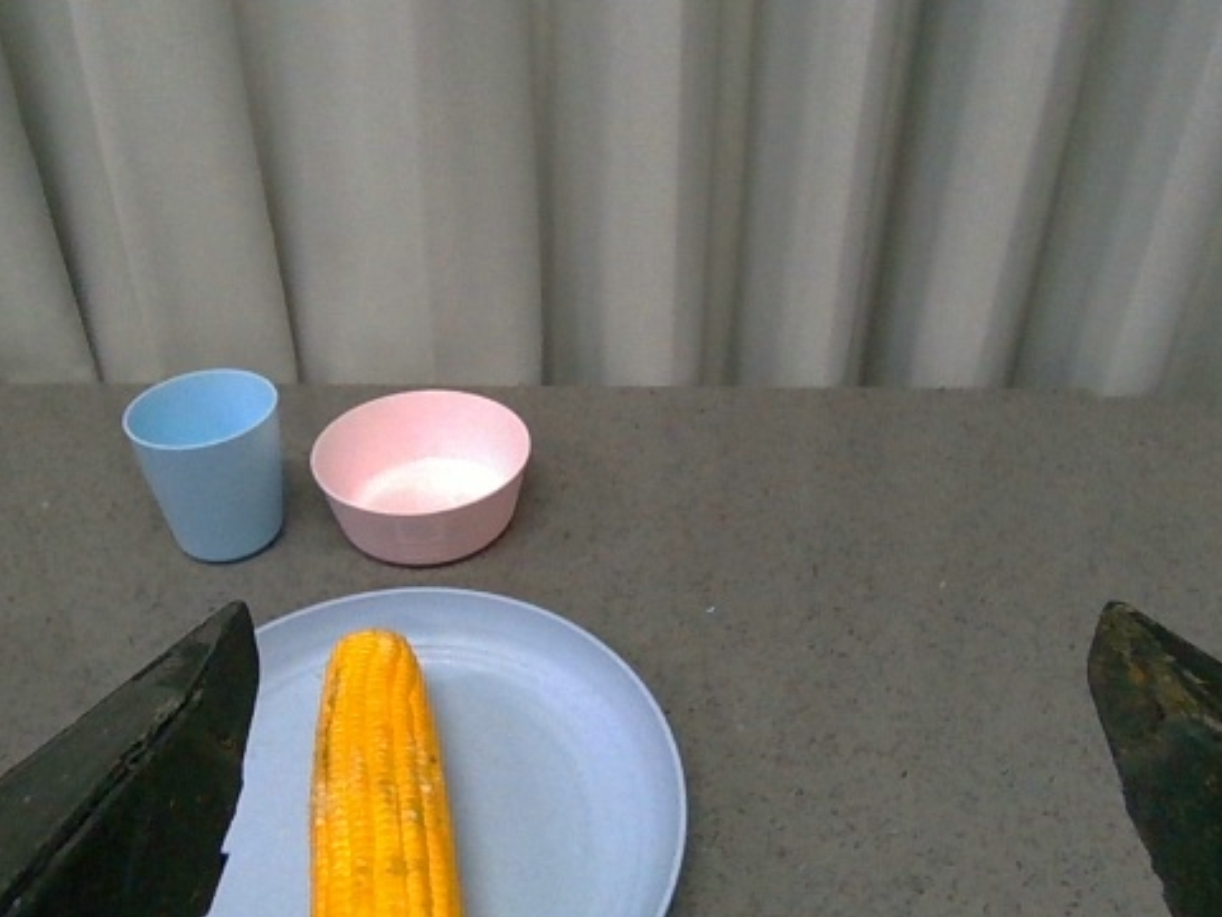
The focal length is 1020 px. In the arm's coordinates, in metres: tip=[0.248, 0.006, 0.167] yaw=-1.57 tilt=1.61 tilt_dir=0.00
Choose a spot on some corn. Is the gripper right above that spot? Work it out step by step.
Corn: pixel (384, 897)
Going straight down, the gripper lands: below the picture
Error right in the picture ≈ -0.074 m
Error up in the picture ≈ 0.132 m
Picture right, in the arm's axes = (cos(yaw), sin(yaw)) = (cos(-1.57), sin(-1.57)) = (0.001, -1.000)
Picture up, in the arm's axes = (-sin(yaw), cos(yaw)) = (1.000, 0.001)
Move = error right × picture right + error up × picture up = -0.074 × (0.001, -1.000) + 0.132 × (1.000, 0.001) = (0.132, 0.074) m
New position = tip + move = (0.248, 0.006) + (0.132, 0.074) = (0.380, 0.080) m
Length of the move = √(0.132² + 0.074²) = 0.151 m
Lined up (within 0.02 m)? 0.151 ≥ 0.02, so no
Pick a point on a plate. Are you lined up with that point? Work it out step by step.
Plate: pixel (555, 732)
Going straight down, the gripper lands: below the picture
Error right in the picture ≈ -0.023 m
Error up in the picture ≈ 0.239 m
Picture right, in the arm's axes = (cos(yaw), sin(yaw)) = (cos(-1.57), sin(-1.57)) = (0.001, -1.000)
Picture up, in the arm's axes = (-sin(yaw), cos(yaw)) = (1.000, 0.001)
Move = error right × picture right + error up × picture up = -0.023 × (0.001, -1.000) + 0.239 × (1.000, 0.001) = (0.239, 0.023) m
New position = tip + move = (0.248, 0.006) + (0.239, 0.023) = (0.487, 0.029) m
Length of the move = √(0.239² + 0.023²) = 0.240 m
Lined up (within 0.02 m)? 0.240 ≥ 0.02, so no
